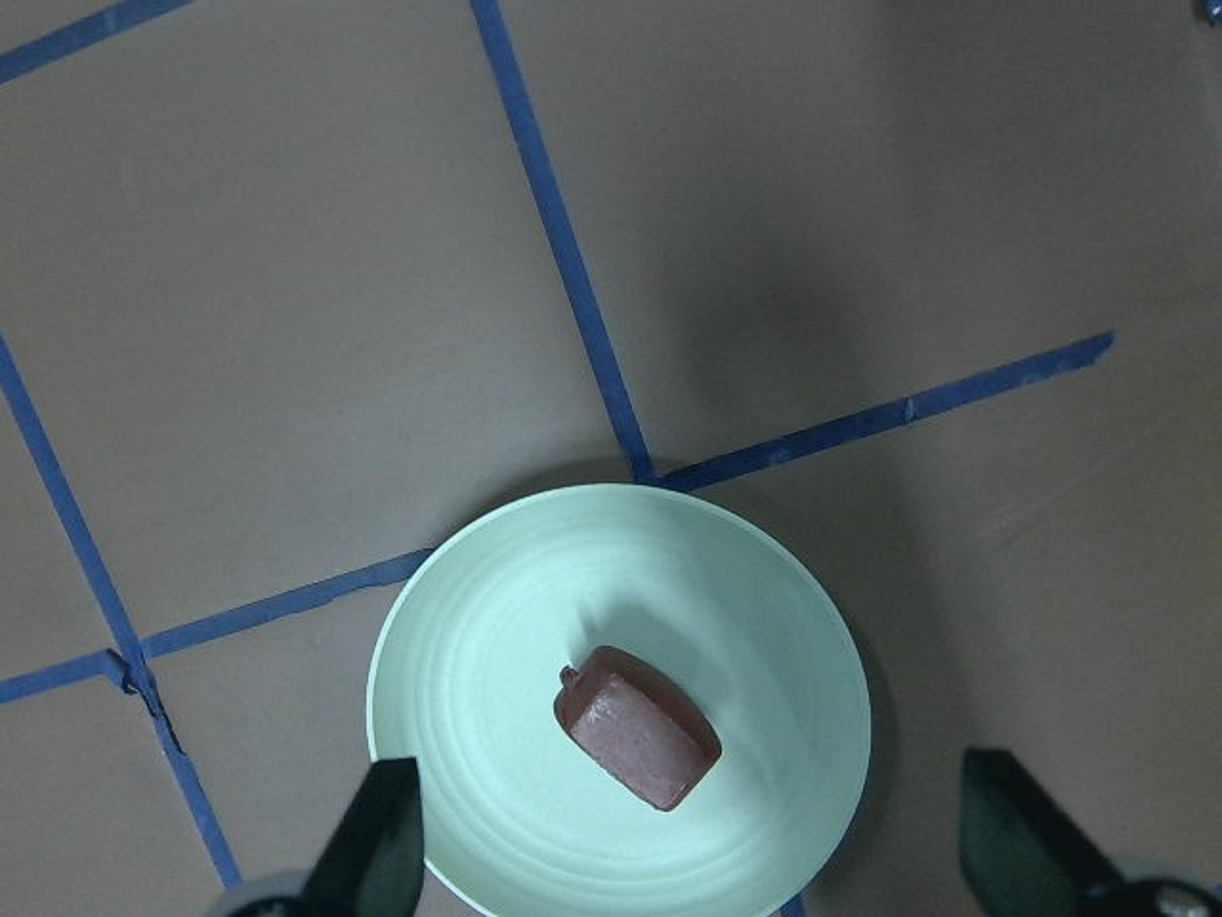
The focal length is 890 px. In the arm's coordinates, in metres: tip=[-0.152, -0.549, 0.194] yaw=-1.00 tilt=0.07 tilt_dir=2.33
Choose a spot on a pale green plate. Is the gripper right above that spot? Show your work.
Pale green plate: at (659, 574)
Where the gripper would land: (685, 546)
Gap right in the image ≈ -0.010 m
Gap up in the image ≈ -0.014 m
Image right, in the arm's axes = (cos(yaw), sin(yaw)) = (cos(-1.00), sin(-1.00)) = (0.540, -0.841)
Image up, in the arm's axes = (-sin(yaw), cos(yaw)) = (0.841, 0.540)
Move = gap right · image right + gap up · image up = -0.010 · (0.540, -0.841) + (-0.014) · (0.841, 0.540) = (-0.017, 0.001) m
Goal = tip + move = (-0.152, -0.549) + (-0.017, 0.001) = (-0.169, -0.548) m
Distance to move = √((-0.017)² + 0.001²) = 0.017 m
Lined up (within 0.02 m)? 0.017 < 0.02, so yes
